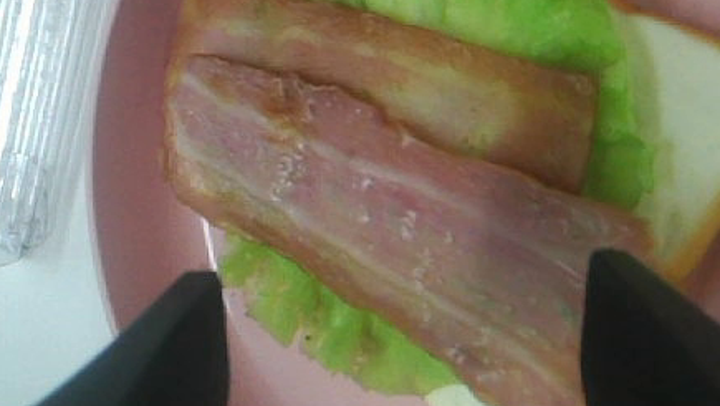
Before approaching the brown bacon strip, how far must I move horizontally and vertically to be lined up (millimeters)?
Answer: right 6 and up 13
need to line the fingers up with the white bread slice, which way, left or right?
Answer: right
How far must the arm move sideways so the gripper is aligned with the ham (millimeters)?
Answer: right 5
